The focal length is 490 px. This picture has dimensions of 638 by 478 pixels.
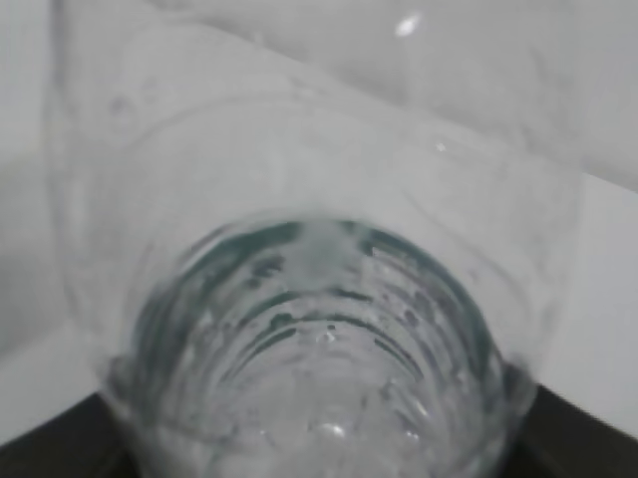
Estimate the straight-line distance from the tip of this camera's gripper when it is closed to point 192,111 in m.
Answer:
0.252

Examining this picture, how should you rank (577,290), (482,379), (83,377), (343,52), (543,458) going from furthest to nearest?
(343,52) > (577,290) > (83,377) > (482,379) > (543,458)

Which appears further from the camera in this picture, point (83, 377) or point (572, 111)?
point (572, 111)

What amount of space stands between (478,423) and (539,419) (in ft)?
0.044

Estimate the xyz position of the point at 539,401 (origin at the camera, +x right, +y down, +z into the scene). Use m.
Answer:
(0.034, 0.028, 0.077)

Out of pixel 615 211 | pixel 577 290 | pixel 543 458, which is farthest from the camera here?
pixel 615 211

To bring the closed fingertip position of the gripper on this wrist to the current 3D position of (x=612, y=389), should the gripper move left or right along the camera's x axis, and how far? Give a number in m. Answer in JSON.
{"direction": "right", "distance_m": 0.140}

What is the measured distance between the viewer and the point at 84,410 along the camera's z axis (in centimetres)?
7.5

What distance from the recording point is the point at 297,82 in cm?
37.6

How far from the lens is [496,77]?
1.271 feet

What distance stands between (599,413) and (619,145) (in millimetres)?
239

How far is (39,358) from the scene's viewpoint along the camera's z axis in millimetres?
220

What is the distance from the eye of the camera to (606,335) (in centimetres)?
26.1

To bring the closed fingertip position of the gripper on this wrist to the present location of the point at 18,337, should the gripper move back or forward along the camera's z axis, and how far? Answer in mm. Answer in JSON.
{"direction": "forward", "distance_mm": 106}

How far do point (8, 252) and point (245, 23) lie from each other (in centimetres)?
27.0

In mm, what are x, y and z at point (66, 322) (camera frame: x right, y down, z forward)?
(-122, 48, 236)

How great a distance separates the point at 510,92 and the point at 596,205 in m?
0.108

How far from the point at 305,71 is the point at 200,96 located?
0.089 m

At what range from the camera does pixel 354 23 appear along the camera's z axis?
407 millimetres

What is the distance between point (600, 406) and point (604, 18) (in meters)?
0.269

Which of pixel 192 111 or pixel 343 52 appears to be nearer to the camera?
pixel 192 111

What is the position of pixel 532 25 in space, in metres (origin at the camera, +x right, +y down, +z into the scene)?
(0.159, -0.147, 0.370)

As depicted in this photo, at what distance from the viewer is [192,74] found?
0.371m

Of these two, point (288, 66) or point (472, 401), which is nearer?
point (472, 401)

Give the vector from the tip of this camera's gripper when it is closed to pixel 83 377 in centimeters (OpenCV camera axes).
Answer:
(-10.2, 4.3, 9.3)

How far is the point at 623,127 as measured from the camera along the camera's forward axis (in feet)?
1.231

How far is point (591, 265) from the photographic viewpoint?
304mm
